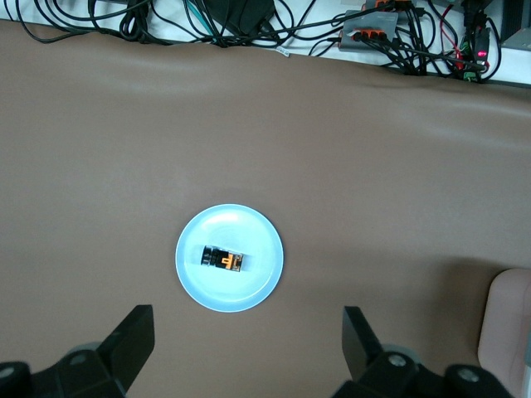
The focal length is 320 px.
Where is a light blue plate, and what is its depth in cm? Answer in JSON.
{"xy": [235, 228], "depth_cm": 56.9}
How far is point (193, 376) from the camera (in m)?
0.557
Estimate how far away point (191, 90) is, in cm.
59.1
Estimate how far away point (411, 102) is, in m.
0.593
